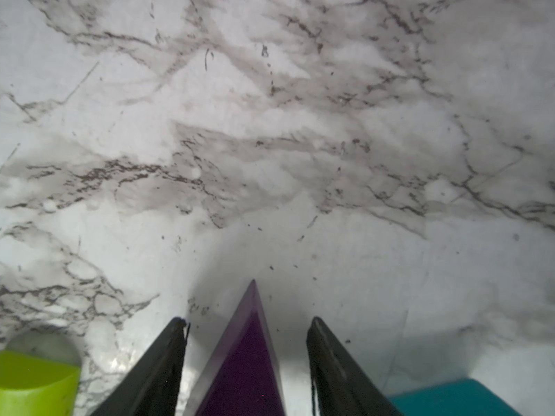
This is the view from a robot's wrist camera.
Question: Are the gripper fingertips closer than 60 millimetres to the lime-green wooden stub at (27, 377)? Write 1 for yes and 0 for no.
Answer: 0

